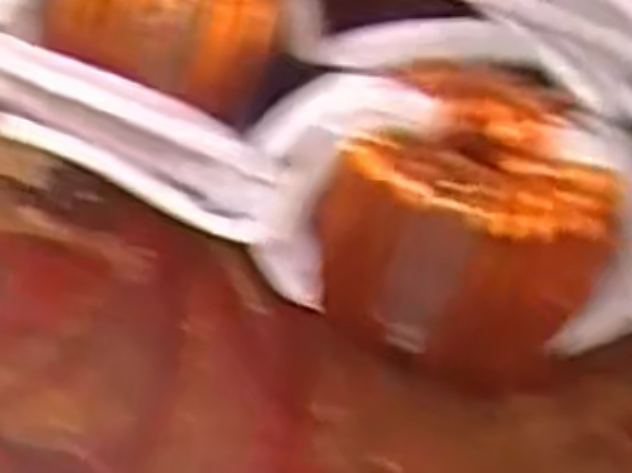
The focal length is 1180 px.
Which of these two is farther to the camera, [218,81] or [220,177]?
[218,81]

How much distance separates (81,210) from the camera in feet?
1.182

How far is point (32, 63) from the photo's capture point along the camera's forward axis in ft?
1.066

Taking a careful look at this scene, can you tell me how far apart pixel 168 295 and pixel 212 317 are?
0.014m

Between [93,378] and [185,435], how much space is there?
30 mm

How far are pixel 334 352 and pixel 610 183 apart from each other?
0.270 feet

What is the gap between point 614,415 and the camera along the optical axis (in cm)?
34.1

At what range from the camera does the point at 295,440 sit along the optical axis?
0.310 meters

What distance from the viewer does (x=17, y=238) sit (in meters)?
0.343

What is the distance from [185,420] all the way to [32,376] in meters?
0.043

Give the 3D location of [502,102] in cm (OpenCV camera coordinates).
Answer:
(4.7, -3.5, 32.8)

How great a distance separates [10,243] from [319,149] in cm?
9.7

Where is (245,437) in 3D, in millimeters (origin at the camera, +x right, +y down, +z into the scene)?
(-18, 52, 307)

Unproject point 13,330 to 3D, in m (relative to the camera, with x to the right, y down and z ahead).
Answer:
(-0.083, 0.026, 0.318)

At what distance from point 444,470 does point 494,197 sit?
0.072 meters

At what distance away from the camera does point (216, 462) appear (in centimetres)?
29.9

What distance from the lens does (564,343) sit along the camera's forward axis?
1.117 ft

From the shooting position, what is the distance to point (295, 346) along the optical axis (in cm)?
33.2

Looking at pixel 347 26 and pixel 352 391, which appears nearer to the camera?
pixel 352 391

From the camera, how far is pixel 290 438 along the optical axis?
0.310 m
